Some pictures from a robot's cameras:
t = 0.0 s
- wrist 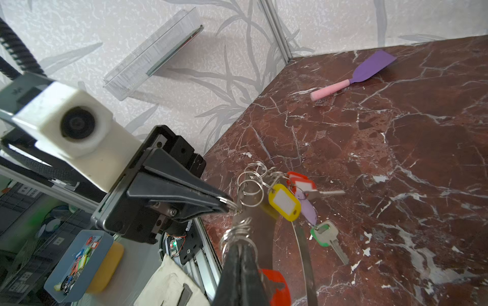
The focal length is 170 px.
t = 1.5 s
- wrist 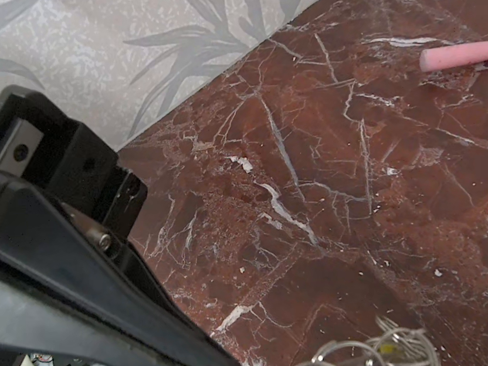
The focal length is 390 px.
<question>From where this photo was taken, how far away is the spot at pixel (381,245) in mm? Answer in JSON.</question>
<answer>{"result_mm": 414}</answer>
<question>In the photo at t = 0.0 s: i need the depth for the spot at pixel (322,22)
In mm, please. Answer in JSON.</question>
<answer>{"result_mm": 612}</answer>
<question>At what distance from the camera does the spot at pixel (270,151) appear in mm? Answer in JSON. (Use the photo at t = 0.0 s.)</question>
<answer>{"result_mm": 515}</answer>
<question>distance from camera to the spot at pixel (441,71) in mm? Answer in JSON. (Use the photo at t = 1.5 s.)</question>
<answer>{"result_mm": 536}</answer>
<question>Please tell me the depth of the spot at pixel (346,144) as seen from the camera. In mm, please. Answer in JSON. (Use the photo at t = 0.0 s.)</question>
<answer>{"result_mm": 387}</answer>
